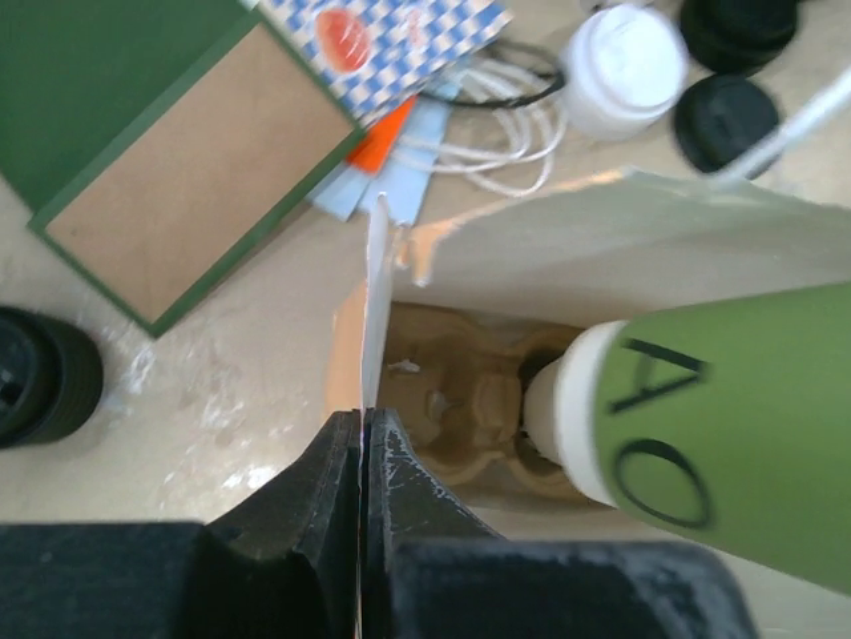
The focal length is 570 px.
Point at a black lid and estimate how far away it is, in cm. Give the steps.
Position in the image: (726, 116)
Edge pixels: (695, 84), (745, 150)
Span in pixels = sqrt((745 - 695)**2 + (150 - 84)**2) = 83 px
Real span ~ 6.5 cm
Distance = focal length * real span / span in pixels = 570 * 6.5 / 83 = 44.6 cm
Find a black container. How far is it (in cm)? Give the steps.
Position in the image: (5, 372)
Edge pixels: (7, 308), (7, 446)
Span in pixels = 446 - 308 = 138 px
Real span ~ 8.1 cm
Distance = focal length * real span / span in pixels = 570 * 8.1 / 138 = 33.5 cm
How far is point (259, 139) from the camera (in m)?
0.38
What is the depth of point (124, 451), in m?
0.39
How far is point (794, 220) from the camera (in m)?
0.15
